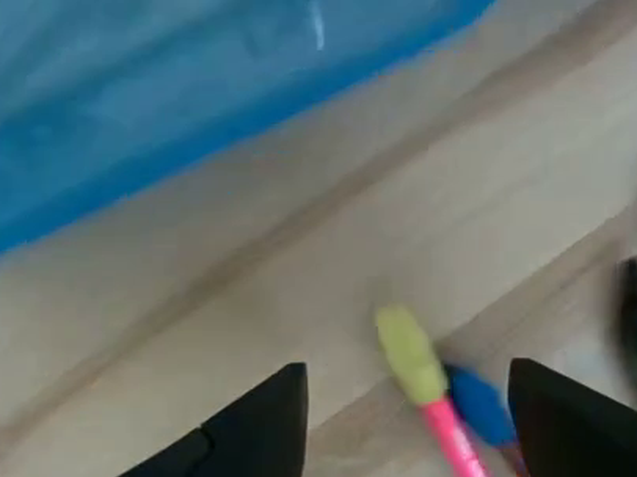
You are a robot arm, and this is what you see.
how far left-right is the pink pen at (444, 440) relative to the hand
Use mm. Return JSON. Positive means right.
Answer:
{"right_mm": 10}
